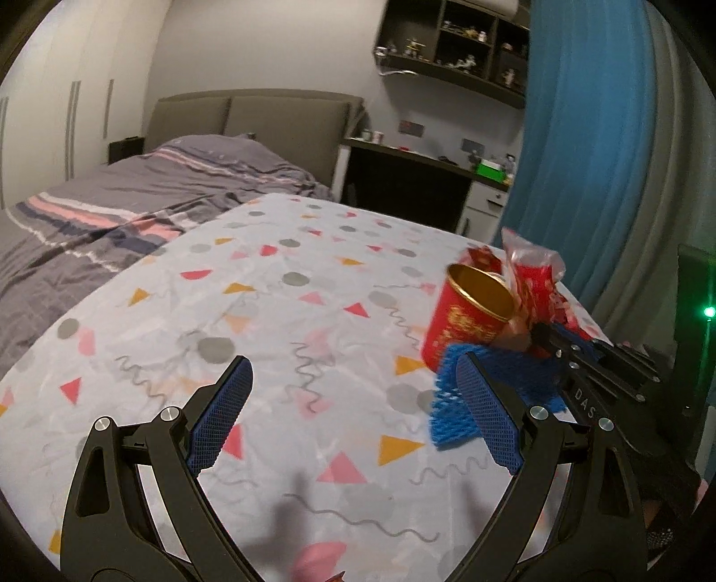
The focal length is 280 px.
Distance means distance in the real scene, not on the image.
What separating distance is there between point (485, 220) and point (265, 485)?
1.452 meters

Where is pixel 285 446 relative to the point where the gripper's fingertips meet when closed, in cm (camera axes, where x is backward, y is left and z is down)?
(-1.0, 4.2, 6.2)

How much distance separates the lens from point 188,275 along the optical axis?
26.6 centimetres

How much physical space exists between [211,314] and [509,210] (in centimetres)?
134.2

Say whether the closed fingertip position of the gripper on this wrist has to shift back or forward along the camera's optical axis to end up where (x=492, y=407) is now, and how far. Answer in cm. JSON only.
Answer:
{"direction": "back", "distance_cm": 5.3}

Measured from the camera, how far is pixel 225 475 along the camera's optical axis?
0.113m

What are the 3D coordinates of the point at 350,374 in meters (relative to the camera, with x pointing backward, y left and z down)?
(-0.204, 0.004, 0.068)

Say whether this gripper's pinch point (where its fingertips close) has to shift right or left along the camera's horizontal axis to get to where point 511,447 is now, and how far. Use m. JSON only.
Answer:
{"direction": "right", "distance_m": 0.046}

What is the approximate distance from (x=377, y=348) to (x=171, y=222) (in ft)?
2.186

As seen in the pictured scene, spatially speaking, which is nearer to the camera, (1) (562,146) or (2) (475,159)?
(1) (562,146)

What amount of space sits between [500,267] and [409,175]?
126.5 centimetres

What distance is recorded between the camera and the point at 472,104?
143.1cm

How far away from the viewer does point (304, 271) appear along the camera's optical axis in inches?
12.79

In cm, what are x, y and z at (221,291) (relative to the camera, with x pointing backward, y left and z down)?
(-25.6, 13.6, 0.6)

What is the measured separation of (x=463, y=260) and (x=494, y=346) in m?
0.148

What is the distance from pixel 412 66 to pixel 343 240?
5.107ft

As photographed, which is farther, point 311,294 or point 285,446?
point 311,294

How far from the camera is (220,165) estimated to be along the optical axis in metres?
1.256

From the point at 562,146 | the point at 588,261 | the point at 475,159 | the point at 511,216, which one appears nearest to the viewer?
the point at 588,261

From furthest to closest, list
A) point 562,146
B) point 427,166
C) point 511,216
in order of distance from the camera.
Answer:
point 427,166, point 511,216, point 562,146

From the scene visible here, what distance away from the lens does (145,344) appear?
0.171m

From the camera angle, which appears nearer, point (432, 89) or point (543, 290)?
point (543, 290)

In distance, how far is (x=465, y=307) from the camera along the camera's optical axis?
18.2cm

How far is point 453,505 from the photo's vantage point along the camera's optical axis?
0.118 m

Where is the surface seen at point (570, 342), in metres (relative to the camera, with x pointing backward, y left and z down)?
(-0.136, -0.143, 0.038)

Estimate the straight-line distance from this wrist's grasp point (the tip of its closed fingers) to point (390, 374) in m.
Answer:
0.093

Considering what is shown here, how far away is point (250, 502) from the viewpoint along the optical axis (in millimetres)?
103
